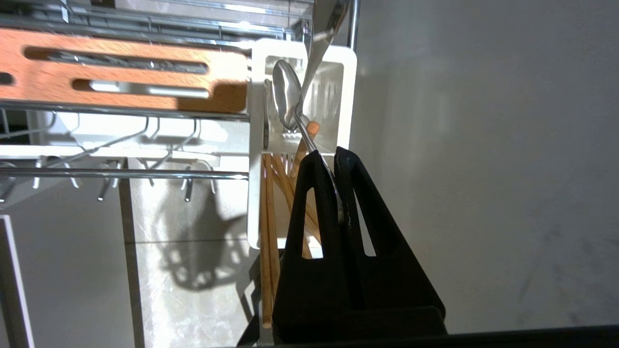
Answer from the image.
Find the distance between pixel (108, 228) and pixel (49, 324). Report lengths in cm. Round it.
23 cm

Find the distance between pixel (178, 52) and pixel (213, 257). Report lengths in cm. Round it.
74 cm

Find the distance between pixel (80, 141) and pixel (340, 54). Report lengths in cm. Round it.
51 cm

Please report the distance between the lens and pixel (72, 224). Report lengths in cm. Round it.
50 cm

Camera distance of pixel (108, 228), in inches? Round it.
25 in

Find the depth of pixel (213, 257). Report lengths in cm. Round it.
86 cm

